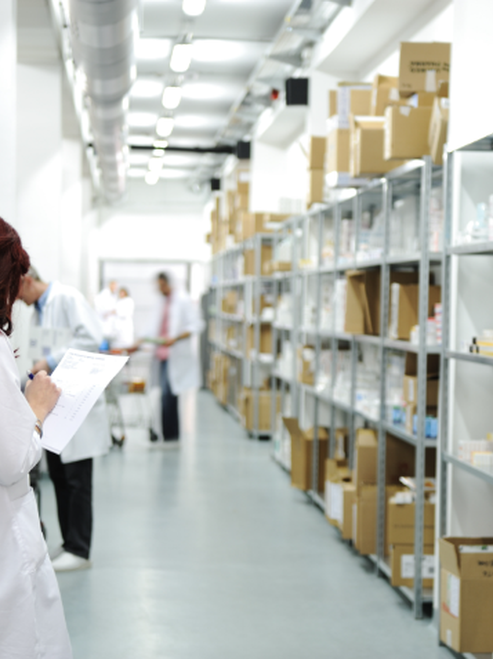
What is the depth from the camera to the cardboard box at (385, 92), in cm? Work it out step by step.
Edges: (380, 74), (380, 116)
True size across the view: about 24.1 cm
Apparent size = 116 - 74 = 42 px
Focal length: about 830 px
Distance from the camera = focal length * true size / apparent size = 830 * 24.1 / 42 = 476.3 cm
